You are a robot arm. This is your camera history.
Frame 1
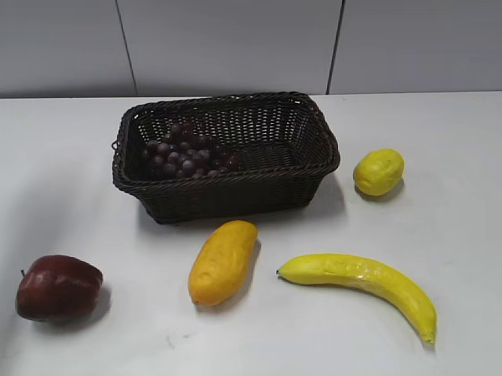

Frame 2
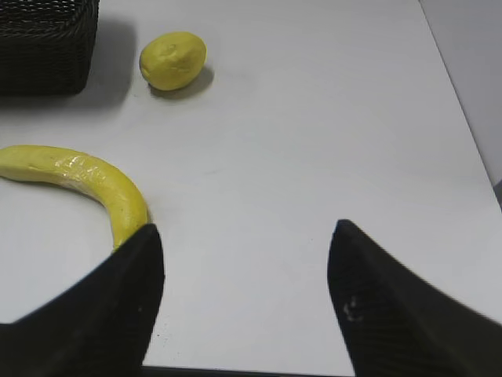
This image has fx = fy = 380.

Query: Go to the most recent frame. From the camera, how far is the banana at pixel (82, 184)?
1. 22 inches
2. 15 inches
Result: 2.
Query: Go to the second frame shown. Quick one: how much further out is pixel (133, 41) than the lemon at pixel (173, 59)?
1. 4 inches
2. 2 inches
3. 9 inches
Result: 1.
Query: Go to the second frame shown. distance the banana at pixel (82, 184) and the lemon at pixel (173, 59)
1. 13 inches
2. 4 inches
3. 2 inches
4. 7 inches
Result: 4.
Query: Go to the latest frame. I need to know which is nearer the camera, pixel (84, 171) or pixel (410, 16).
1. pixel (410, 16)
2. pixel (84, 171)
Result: 2.
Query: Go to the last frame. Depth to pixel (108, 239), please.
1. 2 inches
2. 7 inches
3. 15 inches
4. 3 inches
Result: 3.
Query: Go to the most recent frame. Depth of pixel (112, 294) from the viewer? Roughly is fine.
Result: 3 inches
